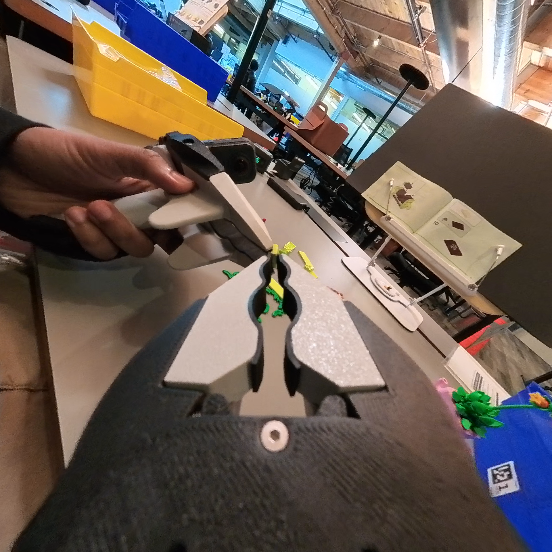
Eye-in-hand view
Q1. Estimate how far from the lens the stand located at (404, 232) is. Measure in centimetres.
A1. 45.2 centimeters

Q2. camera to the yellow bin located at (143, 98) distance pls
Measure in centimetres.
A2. 40.5 centimeters

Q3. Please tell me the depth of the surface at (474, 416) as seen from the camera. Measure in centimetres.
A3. 24.8 centimeters

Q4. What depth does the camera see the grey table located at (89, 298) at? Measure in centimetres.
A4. 17.9 centimeters

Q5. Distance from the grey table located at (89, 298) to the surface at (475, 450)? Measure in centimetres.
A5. 48.1 centimeters

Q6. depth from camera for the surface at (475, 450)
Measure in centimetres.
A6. 30.9 centimeters

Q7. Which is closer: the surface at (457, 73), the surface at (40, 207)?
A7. the surface at (40, 207)

